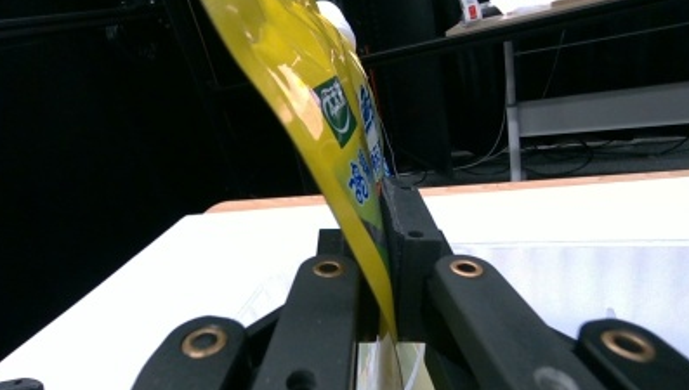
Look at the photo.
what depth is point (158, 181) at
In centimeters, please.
132.3 cm
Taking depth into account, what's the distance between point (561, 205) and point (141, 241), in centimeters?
128.1 cm
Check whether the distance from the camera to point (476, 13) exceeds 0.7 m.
Yep
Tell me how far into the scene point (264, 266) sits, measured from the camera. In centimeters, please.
40.0 cm
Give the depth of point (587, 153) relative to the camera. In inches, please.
69.1 in
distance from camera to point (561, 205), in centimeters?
35.6 cm
